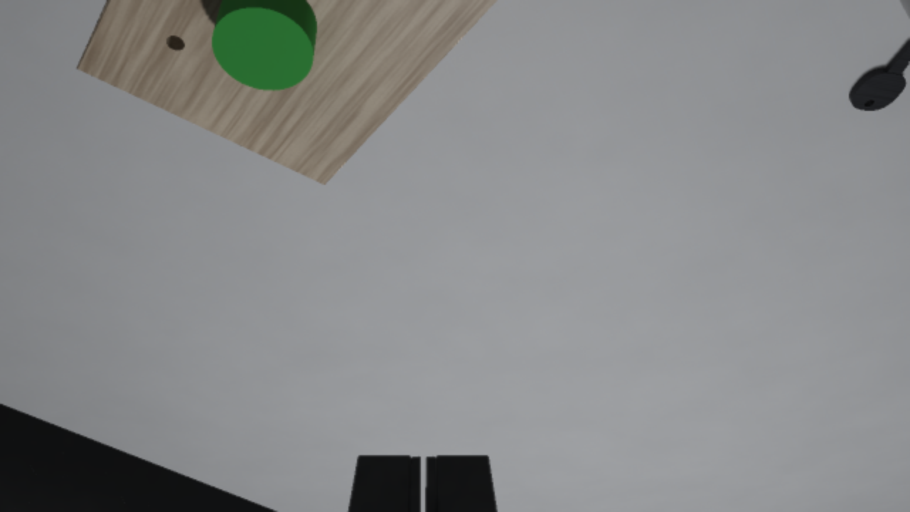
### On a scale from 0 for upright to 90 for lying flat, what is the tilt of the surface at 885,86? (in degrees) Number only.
90

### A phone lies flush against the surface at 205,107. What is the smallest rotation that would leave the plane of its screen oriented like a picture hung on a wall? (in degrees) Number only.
90

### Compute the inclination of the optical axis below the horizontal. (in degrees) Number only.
38

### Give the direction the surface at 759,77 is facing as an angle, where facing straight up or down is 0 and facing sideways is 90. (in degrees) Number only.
0

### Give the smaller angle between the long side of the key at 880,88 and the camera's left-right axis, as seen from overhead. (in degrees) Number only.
77

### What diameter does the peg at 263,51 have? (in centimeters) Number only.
3

